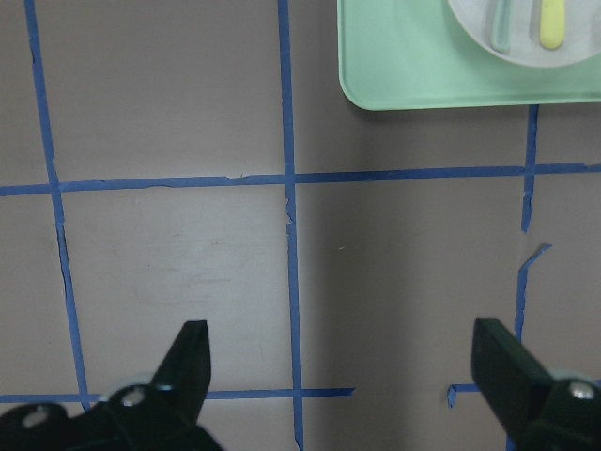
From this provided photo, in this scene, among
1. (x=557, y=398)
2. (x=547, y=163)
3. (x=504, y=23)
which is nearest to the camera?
(x=557, y=398)

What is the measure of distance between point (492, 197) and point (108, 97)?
0.396 metres

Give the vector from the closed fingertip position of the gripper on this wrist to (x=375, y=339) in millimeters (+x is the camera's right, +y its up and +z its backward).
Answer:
(61, -87, -319)

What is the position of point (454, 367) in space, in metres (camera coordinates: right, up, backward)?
(0.162, -0.159, -0.484)

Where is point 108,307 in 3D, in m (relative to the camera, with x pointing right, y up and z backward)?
(-0.214, -0.089, -0.469)

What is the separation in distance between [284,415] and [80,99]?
0.398 meters

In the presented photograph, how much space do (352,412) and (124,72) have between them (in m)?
0.432

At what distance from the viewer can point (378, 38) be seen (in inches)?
16.41

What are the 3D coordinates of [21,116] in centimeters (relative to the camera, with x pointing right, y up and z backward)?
(-28.5, 10.7, -43.4)

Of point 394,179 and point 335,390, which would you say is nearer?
point 394,179

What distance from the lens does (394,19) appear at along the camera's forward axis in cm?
41.3

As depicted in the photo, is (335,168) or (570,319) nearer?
(335,168)

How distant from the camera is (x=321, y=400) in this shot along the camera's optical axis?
49.2 cm

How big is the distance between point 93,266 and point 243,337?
17.5 cm

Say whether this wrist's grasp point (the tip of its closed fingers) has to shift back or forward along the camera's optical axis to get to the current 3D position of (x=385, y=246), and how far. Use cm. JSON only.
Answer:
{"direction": "forward", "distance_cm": 29.9}

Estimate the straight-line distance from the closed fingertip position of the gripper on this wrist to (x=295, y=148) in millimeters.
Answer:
302

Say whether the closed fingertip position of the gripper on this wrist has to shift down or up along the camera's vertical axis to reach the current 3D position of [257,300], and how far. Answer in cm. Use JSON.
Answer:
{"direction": "down", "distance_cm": 4.2}

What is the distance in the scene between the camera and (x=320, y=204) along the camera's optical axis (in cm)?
44.9

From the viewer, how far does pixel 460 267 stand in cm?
46.2

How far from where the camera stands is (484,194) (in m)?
0.447

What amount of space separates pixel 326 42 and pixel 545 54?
0.689 ft

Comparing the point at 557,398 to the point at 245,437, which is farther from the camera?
the point at 245,437

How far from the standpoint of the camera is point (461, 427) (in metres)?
0.498

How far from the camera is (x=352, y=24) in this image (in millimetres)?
414

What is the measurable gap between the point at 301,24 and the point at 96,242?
30.1 centimetres

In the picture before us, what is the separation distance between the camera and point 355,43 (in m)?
0.418

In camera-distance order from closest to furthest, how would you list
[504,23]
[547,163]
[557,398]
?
[557,398] < [504,23] < [547,163]
